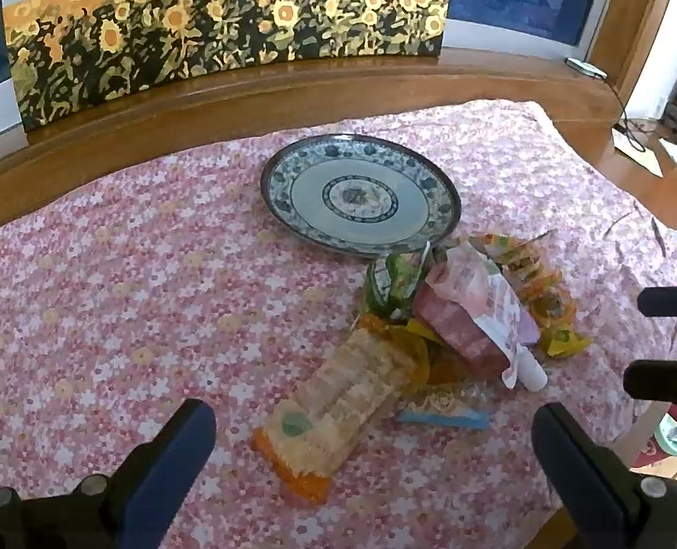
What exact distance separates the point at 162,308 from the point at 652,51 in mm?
1193

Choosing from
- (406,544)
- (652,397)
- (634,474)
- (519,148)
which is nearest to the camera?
(634,474)

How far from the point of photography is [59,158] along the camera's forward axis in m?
0.262

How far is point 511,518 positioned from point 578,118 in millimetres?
760

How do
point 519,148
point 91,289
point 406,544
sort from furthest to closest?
point 519,148 → point 91,289 → point 406,544

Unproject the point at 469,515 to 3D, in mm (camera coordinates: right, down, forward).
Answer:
(61, 116, 150)

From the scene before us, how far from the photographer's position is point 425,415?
195 millimetres

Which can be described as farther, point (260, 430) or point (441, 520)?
point (260, 430)

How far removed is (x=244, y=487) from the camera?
0.551 feet

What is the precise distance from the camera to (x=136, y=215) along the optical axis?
0.951ft

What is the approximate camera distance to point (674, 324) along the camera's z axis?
255 millimetres

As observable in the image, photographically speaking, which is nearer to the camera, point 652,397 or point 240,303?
point 652,397

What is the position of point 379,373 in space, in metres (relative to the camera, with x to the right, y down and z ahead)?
(0.022, 0.053, 0.199)

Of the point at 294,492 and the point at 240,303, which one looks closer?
the point at 294,492

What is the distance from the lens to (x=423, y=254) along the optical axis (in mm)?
229

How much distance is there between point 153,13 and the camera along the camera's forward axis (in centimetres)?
25.8

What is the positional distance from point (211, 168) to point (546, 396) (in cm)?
32.8

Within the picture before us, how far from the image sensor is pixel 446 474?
0.170 m

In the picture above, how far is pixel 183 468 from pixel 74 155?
31.0 cm

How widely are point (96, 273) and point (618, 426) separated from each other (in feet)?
1.290

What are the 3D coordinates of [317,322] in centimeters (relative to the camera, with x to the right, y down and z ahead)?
(-1.4, 3.1, 24.4)

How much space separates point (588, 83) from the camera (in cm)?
56.9

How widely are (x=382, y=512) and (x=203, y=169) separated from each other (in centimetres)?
30.8
